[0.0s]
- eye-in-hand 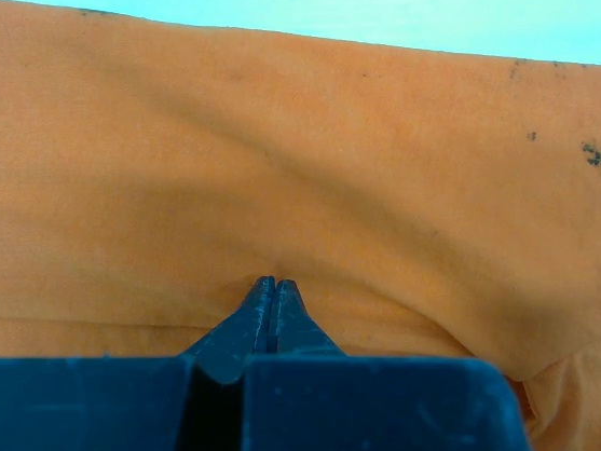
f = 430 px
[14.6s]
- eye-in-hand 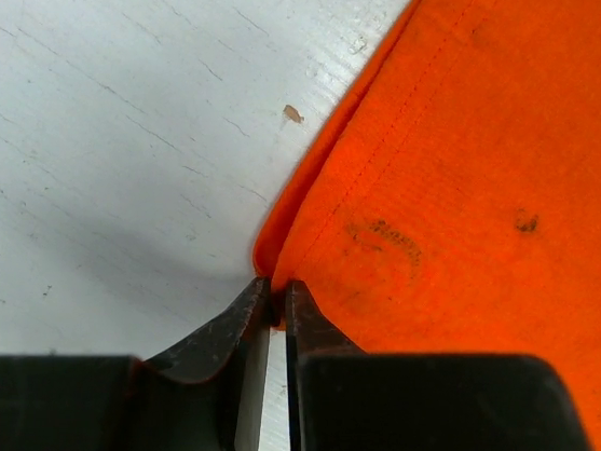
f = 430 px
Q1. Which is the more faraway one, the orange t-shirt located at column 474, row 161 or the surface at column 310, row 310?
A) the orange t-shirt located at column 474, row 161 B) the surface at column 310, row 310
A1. A) the orange t-shirt located at column 474, row 161

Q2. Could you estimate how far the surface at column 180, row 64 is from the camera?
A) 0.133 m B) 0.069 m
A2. A) 0.133 m

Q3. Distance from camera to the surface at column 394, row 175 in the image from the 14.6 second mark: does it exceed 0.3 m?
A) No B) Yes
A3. A) No

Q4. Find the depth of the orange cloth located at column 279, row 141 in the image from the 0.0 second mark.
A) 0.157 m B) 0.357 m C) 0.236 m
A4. A) 0.157 m

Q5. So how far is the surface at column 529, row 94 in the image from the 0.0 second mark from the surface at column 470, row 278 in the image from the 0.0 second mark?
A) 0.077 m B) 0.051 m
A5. A) 0.077 m

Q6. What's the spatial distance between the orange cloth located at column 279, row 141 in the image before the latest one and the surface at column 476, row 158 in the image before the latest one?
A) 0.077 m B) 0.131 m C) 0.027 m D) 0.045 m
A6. A) 0.077 m

